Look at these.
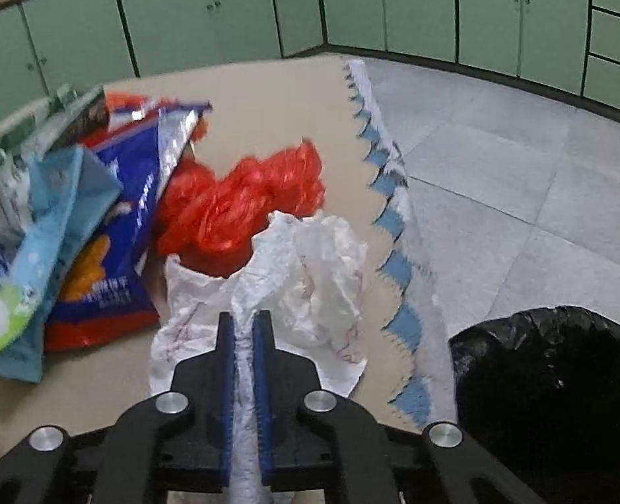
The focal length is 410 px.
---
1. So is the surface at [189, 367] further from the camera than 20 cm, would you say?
no
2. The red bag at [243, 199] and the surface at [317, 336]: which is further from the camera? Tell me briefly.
The red bag at [243, 199].
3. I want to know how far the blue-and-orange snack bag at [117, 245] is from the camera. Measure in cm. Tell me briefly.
18.7 cm from the camera.
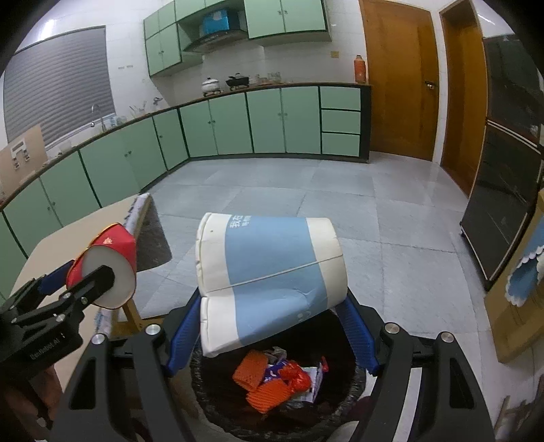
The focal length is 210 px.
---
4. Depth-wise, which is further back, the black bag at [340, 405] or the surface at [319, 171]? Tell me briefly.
The surface at [319, 171] is deeper.
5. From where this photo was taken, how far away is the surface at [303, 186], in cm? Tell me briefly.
The camera is 155.6 cm from the surface at [303, 186].
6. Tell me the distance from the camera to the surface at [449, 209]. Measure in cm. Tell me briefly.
Around 116.3 cm.
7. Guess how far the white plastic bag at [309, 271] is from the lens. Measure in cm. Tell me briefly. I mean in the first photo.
14.8 cm from the camera.
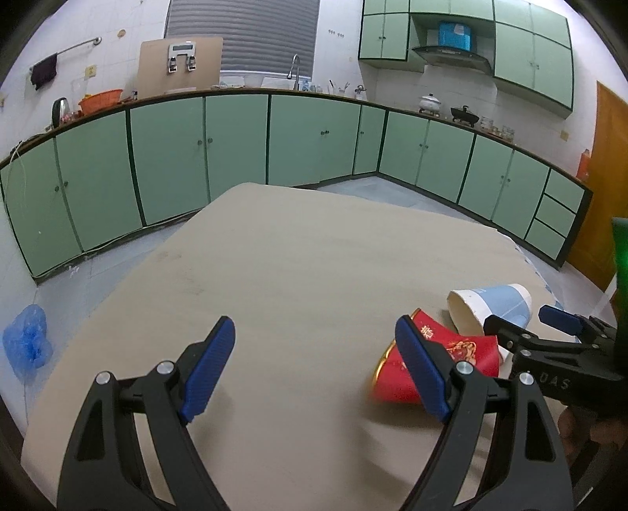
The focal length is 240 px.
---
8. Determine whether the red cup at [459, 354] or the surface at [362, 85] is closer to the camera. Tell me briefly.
The red cup at [459, 354] is closer to the camera.
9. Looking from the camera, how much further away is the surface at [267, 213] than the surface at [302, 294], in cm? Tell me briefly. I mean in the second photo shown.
That's about 121.6 cm.
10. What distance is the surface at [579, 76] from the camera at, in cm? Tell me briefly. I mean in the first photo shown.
Close to 156.9 cm.
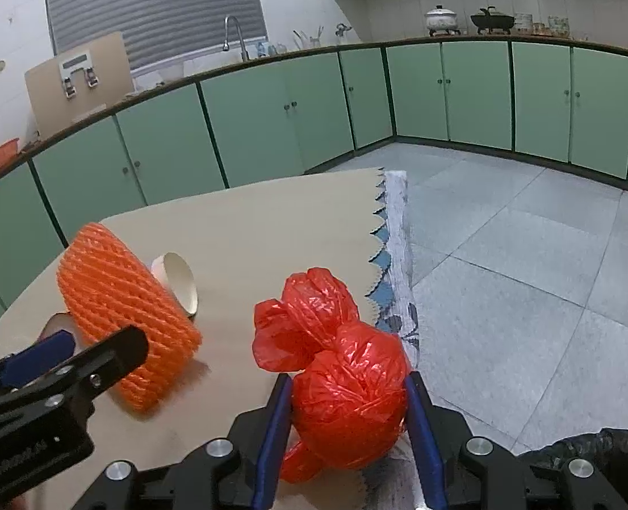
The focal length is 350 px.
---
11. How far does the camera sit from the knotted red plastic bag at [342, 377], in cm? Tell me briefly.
It's 11.3 cm away.
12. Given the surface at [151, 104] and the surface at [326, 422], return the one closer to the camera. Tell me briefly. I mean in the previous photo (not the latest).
Looks like the surface at [326, 422].
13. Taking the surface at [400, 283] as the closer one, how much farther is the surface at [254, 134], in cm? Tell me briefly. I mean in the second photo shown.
Something like 126.3 cm.
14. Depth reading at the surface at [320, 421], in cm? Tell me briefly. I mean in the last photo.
Approximately 10.4 cm.
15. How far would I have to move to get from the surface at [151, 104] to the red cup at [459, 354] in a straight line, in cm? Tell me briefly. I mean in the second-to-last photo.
About 145.1 cm.
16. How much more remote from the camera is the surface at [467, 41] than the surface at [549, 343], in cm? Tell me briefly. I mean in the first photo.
About 146.7 cm.
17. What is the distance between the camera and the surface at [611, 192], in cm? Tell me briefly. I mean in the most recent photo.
131.6 cm, roughly.
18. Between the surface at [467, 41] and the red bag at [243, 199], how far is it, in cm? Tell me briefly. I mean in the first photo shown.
Best guess: 219.7 cm.
